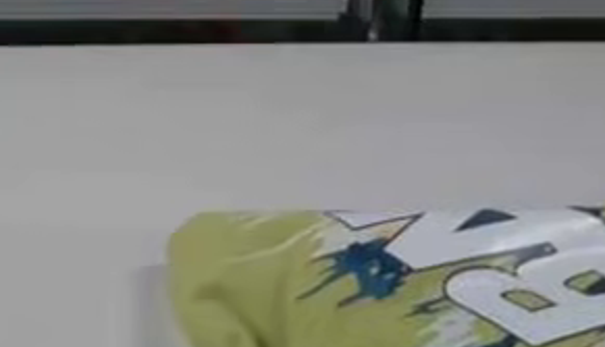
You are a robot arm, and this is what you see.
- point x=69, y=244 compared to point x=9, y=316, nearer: Point x=9, y=316
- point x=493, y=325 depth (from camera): 10.6 in
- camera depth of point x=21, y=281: 10.8 in
